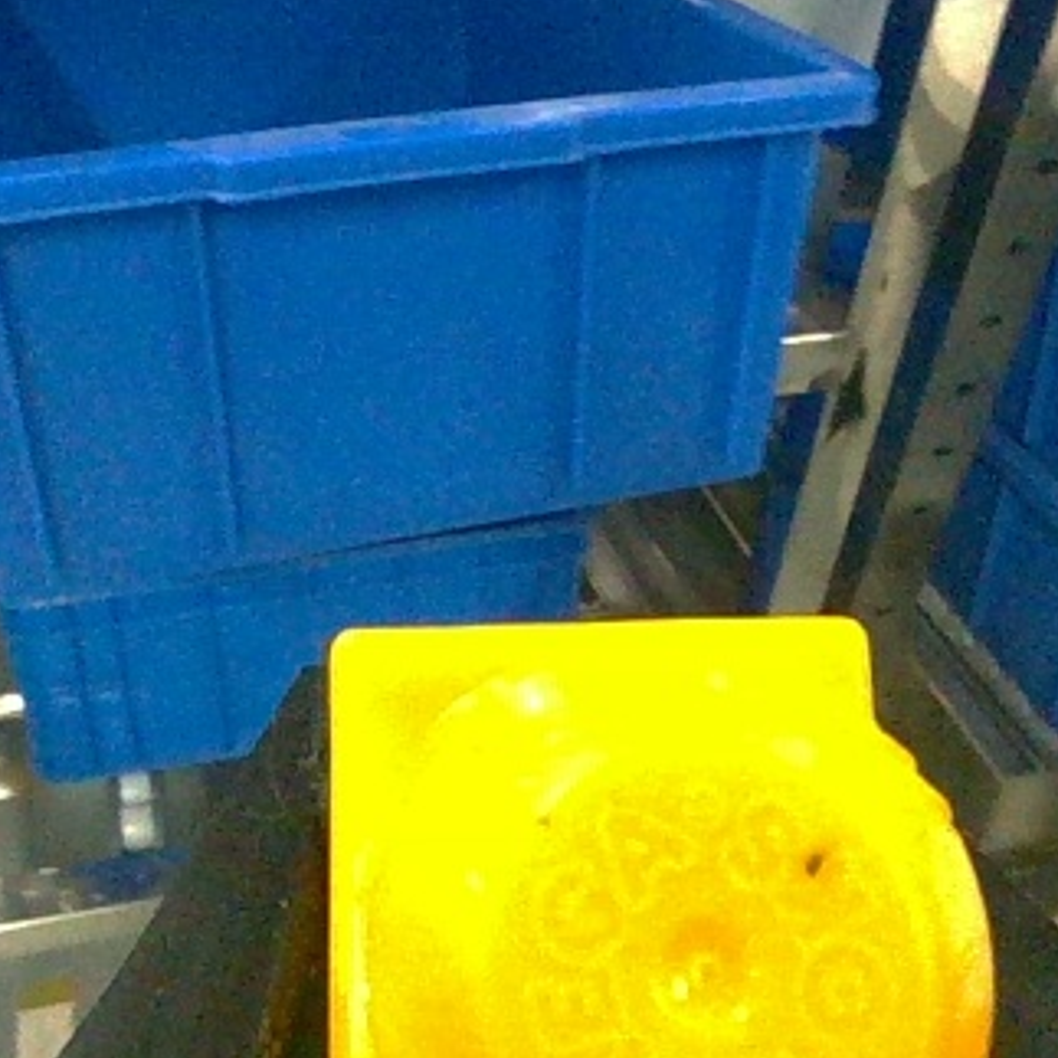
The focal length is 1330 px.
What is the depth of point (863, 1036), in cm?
6.1
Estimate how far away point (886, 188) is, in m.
0.653
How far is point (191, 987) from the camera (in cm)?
6.5
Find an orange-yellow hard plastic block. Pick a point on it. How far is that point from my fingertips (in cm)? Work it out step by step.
Where the fingertips would meet: at (542, 719), depth ≈ 10.0 cm
Orange-yellow hard plastic block: at (646, 918), depth ≈ 6.3 cm
Forward = object depth − fingertip depth = 6.3 − 10.0 = -3.7 cm
Right of the fingertips ≈ 0.2 cm
Down from the fingertips ≈ 0.1 cm
Distance = √(forward² + right² + down²) = √((-3.7)² + 0.2² + 0.1²) = 3.7 cm
